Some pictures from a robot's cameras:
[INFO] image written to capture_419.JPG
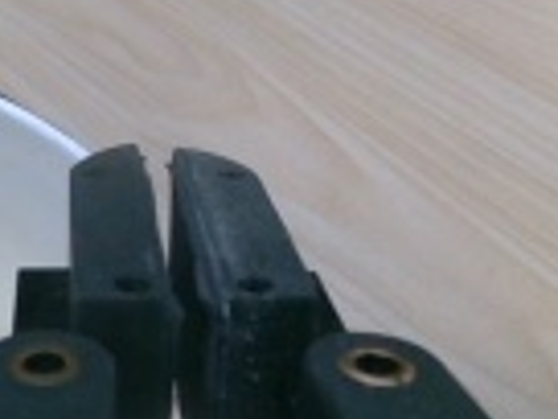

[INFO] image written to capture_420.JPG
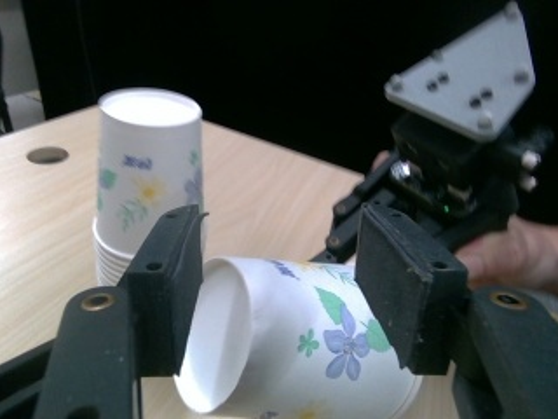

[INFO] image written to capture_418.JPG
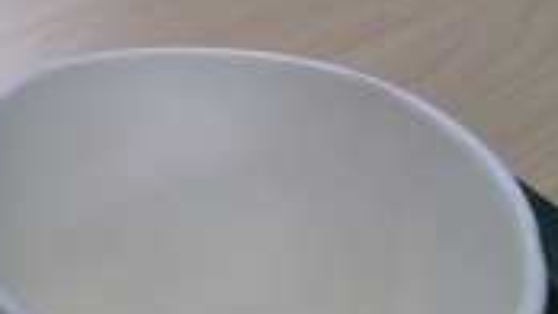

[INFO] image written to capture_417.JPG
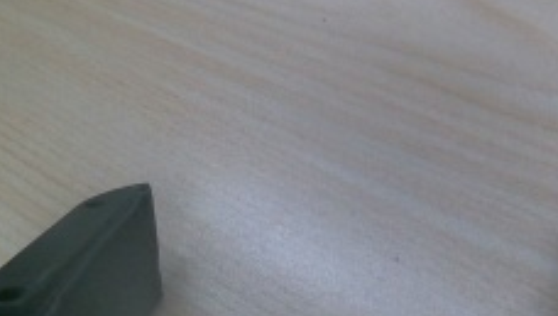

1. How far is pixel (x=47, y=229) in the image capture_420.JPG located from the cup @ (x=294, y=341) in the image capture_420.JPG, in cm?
31.9 cm
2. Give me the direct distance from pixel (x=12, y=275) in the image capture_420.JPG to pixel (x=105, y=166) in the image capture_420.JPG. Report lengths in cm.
19.0 cm
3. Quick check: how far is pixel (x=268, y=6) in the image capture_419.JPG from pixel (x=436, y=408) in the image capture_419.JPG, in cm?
29.2 cm
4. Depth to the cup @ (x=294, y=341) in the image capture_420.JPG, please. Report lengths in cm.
14.1 cm
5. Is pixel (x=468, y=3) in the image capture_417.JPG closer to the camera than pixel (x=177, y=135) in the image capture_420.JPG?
yes
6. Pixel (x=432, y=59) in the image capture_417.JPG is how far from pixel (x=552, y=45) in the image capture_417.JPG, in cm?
3.0 cm
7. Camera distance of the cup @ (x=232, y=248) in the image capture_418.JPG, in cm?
10.3 cm
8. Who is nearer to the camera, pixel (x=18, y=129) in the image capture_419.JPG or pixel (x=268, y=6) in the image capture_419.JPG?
pixel (x=18, y=129) in the image capture_419.JPG
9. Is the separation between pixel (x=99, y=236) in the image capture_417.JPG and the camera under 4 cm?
no
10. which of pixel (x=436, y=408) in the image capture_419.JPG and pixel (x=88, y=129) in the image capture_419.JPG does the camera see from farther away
pixel (x=88, y=129) in the image capture_419.JPG
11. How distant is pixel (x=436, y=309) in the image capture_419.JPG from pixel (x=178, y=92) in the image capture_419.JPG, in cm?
12.1 cm
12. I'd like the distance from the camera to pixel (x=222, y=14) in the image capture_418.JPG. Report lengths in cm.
36.1 cm
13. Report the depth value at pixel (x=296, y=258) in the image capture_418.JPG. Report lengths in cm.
10.1 cm
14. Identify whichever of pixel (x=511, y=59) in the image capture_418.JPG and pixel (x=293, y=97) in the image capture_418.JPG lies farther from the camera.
pixel (x=511, y=59) in the image capture_418.JPG
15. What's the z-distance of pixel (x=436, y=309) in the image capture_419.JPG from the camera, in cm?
25.7 cm
